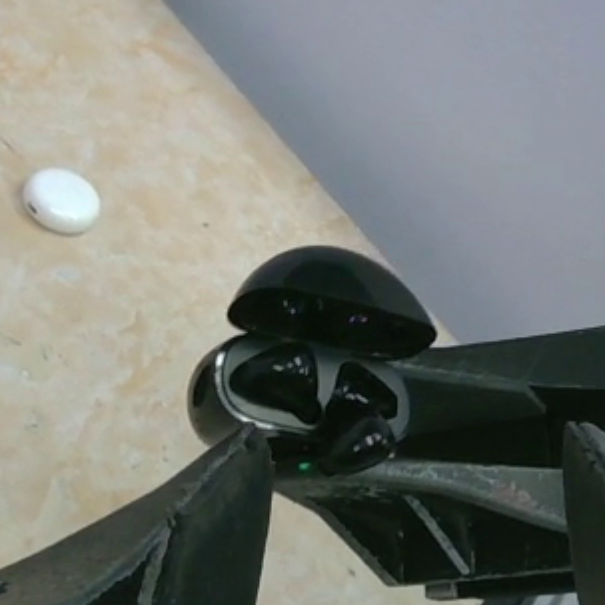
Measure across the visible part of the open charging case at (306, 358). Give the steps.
Real size ≈ 4.3 cm
Endpoints: (233, 326), (407, 402)
Size in the image = sqrt((407 - 233)^2 + (402 - 326)^2) = 190 px
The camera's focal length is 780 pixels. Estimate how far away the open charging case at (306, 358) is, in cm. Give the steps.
Distance from the camera = focal length * real size / size in the image = 780 * 4.3 / 190 = 17.7 cm
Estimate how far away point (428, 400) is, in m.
0.20
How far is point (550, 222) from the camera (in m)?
0.72
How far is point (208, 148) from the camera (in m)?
0.68
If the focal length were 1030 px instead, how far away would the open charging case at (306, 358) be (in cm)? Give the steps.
Distance from the camera = focal length * real size / size in the image = 1030 * 4.3 / 190 = 23.3 cm
